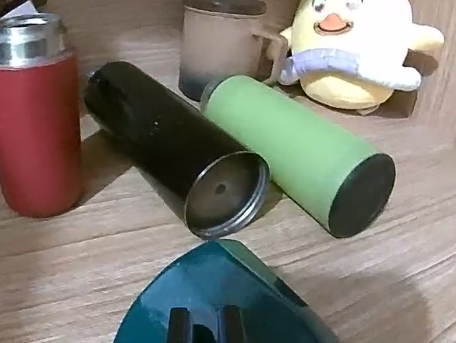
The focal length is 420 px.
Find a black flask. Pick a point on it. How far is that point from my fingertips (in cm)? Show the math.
Where the fingertips would meet: pixel (206, 326), depth ≈ 13.1 cm
Black flask: pixel (174, 155), depth ≈ 25.6 cm
Forward = object depth - fingertip depth = 25.6 - 13.1 = 12.5 cm
Right of the fingertips ≈ -2.0 cm
Down from the fingertips ≈ -7.2 cm
Distance = √(forward² + right² + down²) = √(12.5² + (-2.0)² + (-7.2)²) = 14.6 cm
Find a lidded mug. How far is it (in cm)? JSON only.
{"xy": [222, 41], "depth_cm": 40.2}
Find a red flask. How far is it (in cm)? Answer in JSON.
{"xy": [33, 127], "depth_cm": 23.1}
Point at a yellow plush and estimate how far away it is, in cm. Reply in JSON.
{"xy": [352, 45], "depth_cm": 41.1}
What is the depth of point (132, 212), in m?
0.29
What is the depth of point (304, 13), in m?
0.46
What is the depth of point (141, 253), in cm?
25.6
